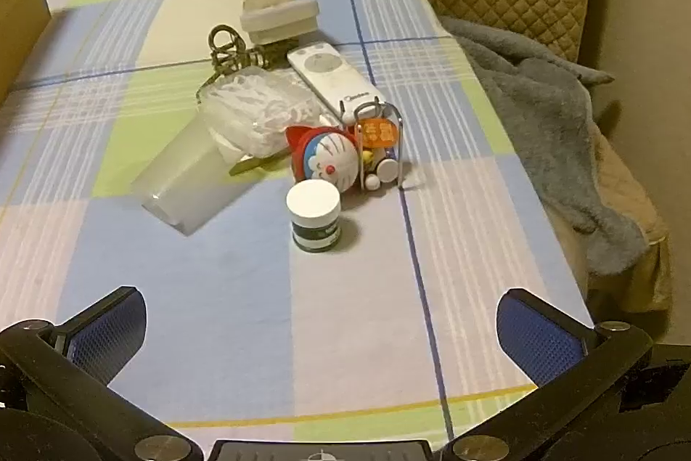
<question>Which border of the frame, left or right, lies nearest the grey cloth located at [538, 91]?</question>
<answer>right</answer>
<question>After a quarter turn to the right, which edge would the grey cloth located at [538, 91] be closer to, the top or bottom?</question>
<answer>bottom</answer>
